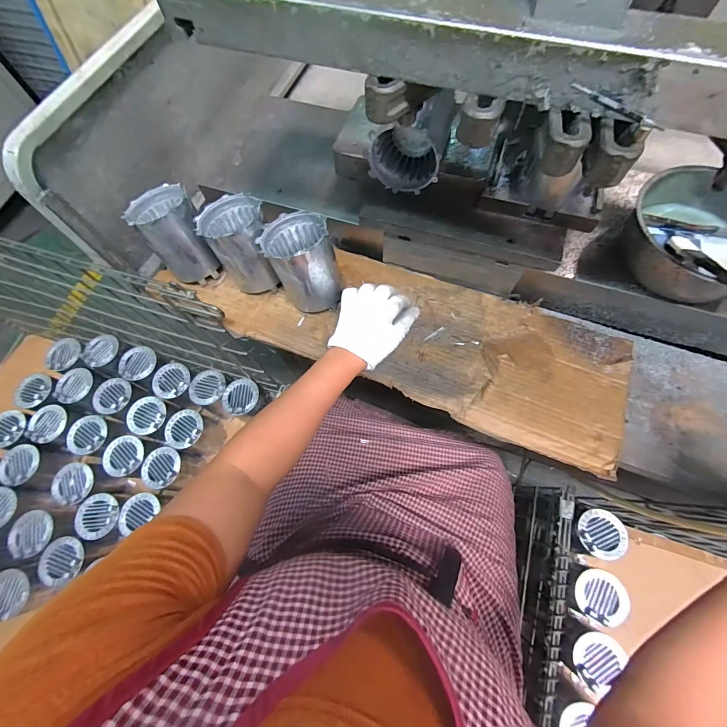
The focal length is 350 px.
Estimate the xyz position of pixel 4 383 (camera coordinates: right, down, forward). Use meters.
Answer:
(-1.184, 0.066, 1.155)

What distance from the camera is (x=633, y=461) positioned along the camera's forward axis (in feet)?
1.483

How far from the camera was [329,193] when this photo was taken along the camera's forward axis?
573 millimetres

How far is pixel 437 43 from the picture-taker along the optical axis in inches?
9.97

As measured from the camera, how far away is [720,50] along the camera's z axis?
219 millimetres

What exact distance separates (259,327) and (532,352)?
414 mm

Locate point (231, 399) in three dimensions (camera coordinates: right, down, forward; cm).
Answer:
(-30.3, 8.2, 80.5)

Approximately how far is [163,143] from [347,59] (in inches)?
17.89

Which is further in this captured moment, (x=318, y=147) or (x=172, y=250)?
(x=318, y=147)

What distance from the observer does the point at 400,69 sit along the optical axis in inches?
10.84

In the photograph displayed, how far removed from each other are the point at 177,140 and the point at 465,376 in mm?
626

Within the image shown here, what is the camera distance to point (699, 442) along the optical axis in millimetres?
459

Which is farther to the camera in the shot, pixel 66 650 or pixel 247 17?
pixel 247 17

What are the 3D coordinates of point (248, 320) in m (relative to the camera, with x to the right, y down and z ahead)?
(-0.181, -0.067, 0.551)

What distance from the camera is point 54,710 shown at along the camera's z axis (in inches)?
6.42

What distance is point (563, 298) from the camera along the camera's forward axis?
549 mm

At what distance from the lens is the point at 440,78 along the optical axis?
10.71 inches

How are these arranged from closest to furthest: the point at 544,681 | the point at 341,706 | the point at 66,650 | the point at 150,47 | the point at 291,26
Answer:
1. the point at 66,650
2. the point at 341,706
3. the point at 291,26
4. the point at 150,47
5. the point at 544,681

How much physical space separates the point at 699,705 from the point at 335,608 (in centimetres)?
32.6

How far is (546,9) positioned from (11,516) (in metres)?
1.149

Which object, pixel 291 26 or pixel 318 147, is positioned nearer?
pixel 291 26

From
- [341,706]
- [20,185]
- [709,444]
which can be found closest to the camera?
[341,706]

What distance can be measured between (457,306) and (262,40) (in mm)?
388
